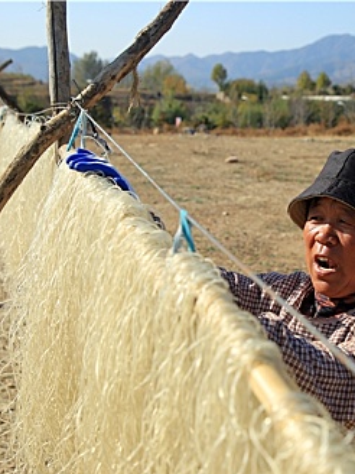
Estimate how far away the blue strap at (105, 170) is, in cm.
238.7
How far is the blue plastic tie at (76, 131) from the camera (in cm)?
304.5
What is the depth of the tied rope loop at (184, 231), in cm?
146.0
